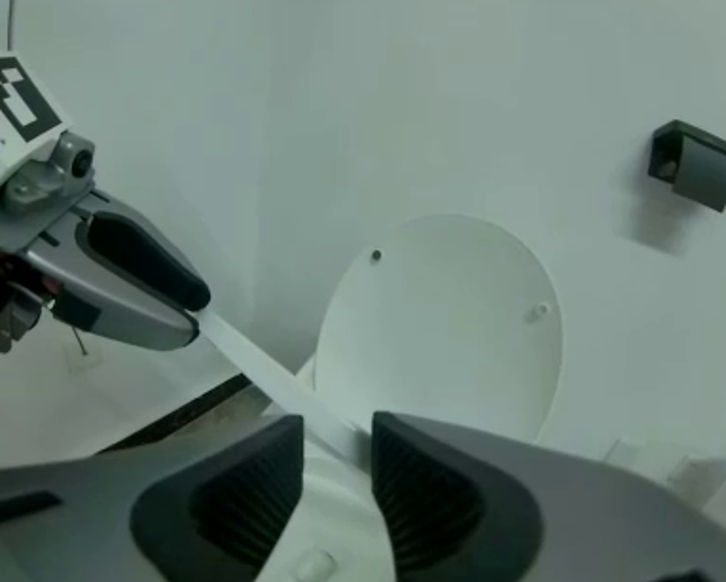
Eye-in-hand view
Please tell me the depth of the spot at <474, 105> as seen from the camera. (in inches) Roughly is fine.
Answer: It's about 22 in away.
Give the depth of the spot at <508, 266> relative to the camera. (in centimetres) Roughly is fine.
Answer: Estimated at 37 cm.
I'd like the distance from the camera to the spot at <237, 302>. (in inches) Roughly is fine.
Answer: Looks like 38 in.
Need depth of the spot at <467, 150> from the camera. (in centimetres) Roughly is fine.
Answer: The spot at <467, 150> sits about 61 cm away.
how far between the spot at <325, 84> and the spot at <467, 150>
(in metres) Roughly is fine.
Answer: Straight line: 0.45 m.
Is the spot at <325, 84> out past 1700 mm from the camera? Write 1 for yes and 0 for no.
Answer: 0
